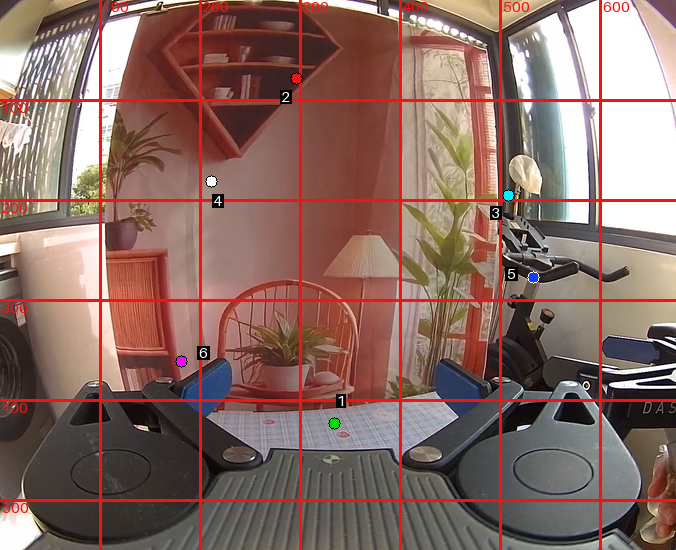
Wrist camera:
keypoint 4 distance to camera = 31 inches.
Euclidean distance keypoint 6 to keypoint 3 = 71 inches.
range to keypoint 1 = 30 inches.
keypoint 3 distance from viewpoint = 61 inches.
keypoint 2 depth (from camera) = 31 inches.
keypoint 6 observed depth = 34 inches.
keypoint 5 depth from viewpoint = 31 inches.
